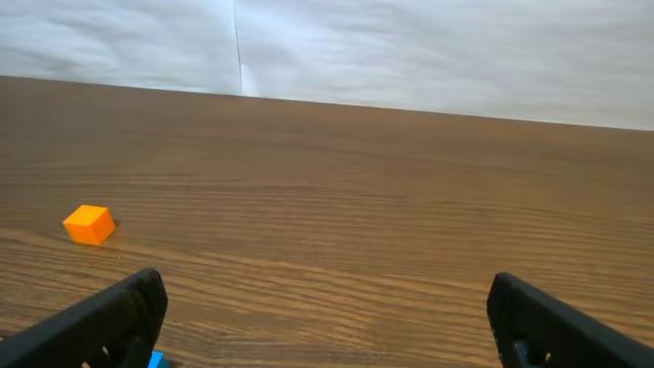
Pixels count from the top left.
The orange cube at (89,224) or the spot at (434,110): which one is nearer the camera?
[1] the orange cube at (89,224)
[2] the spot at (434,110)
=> 1
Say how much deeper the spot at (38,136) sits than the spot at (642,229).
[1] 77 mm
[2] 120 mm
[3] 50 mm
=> 2
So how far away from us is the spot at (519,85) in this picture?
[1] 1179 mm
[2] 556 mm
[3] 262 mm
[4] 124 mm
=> 2
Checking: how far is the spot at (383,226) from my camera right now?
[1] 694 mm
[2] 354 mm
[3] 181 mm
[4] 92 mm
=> 2
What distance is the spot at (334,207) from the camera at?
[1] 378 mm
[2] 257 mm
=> 1
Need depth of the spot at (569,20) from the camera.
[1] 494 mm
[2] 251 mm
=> 1
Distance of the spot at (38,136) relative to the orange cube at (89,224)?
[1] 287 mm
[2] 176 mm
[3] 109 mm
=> 1
